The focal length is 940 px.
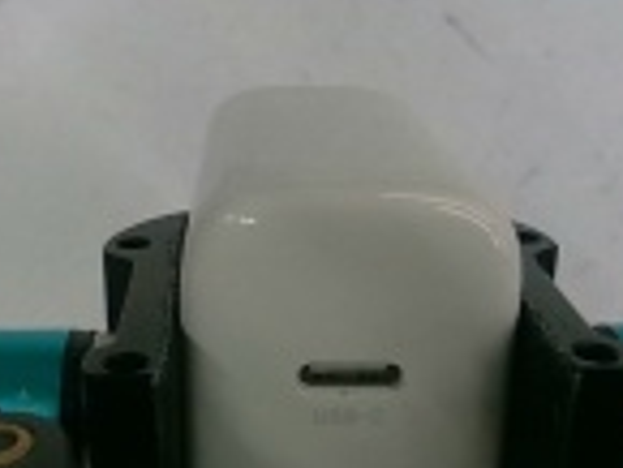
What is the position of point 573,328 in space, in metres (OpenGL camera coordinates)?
(0.023, -0.008, -0.086)

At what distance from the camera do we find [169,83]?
0.776ft

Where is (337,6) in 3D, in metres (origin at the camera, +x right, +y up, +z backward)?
(0.006, 0.058, -0.241)

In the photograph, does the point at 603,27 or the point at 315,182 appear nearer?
the point at 315,182

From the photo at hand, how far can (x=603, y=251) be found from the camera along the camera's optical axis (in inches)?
9.63

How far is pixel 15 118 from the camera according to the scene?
23.3 cm

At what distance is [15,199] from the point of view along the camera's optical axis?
0.232m

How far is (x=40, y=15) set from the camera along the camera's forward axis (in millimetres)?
234

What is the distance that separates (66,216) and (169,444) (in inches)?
6.39

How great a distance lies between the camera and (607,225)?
0.245 m

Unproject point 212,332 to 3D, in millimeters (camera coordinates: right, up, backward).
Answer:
(-9, -9, -83)

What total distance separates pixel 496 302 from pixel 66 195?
169 millimetres

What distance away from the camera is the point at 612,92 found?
0.810 feet

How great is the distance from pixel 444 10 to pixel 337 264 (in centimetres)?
17.6

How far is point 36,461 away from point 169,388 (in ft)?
0.054

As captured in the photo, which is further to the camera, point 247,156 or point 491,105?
point 491,105

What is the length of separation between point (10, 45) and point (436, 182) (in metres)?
0.179

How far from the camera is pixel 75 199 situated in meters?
0.233

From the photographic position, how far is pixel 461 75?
0.244 meters
